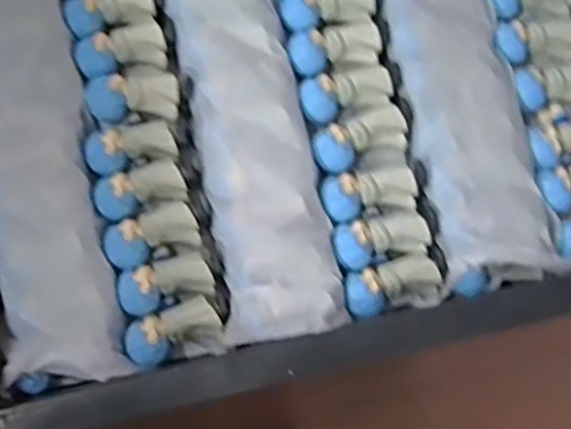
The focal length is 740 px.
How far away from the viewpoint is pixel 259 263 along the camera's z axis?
0.420m

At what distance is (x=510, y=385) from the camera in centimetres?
103.9

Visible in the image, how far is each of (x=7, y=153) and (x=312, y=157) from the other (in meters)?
0.180

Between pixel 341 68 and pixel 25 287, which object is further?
pixel 341 68

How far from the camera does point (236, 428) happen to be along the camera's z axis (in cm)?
94.2

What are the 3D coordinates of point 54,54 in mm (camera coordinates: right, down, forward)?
(-139, -96, 439)

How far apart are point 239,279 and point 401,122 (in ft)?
0.435

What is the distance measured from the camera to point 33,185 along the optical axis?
42.1 cm

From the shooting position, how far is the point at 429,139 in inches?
17.44

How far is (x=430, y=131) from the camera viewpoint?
17.45 inches

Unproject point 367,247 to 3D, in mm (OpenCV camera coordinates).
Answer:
(47, 19, 429)

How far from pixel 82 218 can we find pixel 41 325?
64mm

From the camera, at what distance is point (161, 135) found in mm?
430

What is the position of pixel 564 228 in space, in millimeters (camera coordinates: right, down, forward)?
(162, 8, 436)

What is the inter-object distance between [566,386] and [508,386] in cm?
7.4

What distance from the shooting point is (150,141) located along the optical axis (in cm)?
43.1

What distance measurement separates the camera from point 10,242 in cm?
41.8

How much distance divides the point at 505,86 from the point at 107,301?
265 mm

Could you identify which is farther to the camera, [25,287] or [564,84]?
[564,84]

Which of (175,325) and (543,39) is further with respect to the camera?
(543,39)

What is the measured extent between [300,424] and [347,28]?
0.666 meters
